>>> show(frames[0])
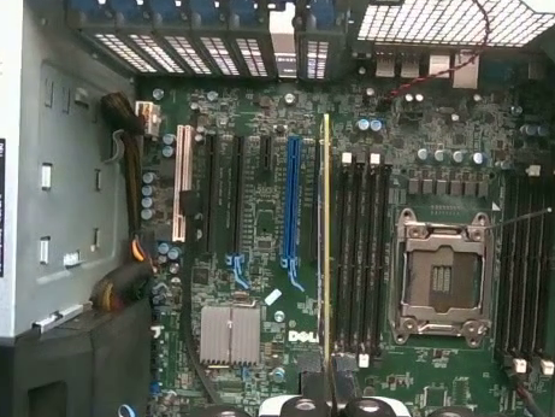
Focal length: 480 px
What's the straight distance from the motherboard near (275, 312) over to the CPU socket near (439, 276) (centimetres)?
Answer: About 12.7 centimetres.
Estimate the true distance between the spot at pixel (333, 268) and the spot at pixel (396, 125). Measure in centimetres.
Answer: About 11.7 centimetres.
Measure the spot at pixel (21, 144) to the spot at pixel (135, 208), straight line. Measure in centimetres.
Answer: About 13.9 centimetres.
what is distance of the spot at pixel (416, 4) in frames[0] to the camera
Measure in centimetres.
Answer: About 25.1 centimetres.
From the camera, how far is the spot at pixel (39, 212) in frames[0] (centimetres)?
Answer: About 24.3 centimetres.
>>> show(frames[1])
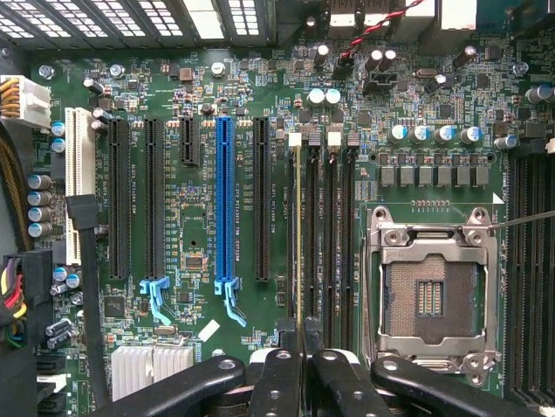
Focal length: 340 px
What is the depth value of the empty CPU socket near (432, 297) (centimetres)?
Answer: About 19.3 centimetres.
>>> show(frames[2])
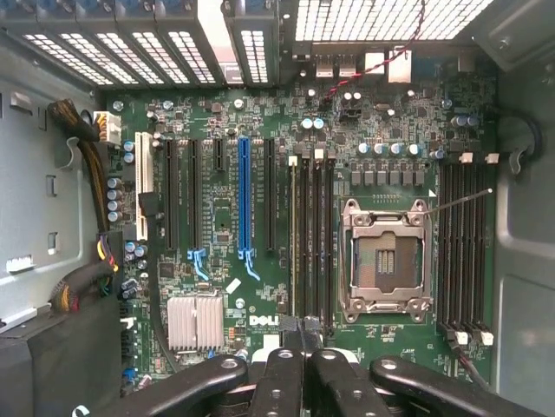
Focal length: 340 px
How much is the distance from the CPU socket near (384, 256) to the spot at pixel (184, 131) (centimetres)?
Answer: About 19.5 centimetres.
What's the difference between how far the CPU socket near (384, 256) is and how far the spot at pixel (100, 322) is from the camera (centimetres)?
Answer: About 4.3 centimetres.
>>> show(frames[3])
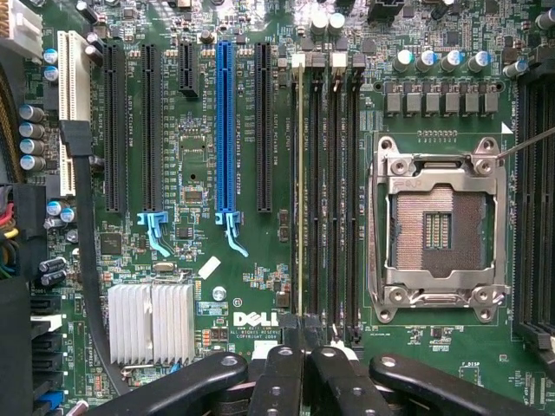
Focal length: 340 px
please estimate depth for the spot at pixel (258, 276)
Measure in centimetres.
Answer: About 19.1 centimetres.
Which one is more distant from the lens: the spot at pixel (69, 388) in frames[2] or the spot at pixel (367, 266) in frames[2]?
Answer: The spot at pixel (367, 266) in frames[2].
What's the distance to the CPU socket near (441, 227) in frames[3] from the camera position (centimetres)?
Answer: About 18.7 centimetres.
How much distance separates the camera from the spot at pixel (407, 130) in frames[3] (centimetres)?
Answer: About 18.8 centimetres.
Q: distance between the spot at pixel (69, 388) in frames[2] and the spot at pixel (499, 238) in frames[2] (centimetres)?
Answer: About 32.8 centimetres.
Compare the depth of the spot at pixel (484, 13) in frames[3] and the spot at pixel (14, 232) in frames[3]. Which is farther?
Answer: The spot at pixel (484, 13) in frames[3].
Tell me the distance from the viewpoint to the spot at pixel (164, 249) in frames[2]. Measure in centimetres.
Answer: About 28.6 centimetres.
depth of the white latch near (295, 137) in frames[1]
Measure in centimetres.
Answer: About 17.7 centimetres.
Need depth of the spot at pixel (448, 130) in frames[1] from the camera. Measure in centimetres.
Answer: About 18.7 centimetres.
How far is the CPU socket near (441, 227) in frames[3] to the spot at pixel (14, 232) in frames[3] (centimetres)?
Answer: About 21.0 centimetres.
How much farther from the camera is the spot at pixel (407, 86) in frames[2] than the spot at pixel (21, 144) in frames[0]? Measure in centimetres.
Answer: 3.5 centimetres.
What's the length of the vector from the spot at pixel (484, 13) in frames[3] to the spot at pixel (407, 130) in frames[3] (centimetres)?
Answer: About 7.7 centimetres.
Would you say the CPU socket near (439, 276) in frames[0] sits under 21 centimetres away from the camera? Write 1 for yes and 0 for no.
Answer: 0
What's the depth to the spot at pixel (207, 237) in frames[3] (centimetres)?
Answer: About 19.1 centimetres.
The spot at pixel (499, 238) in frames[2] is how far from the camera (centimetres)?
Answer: About 28.0 centimetres.
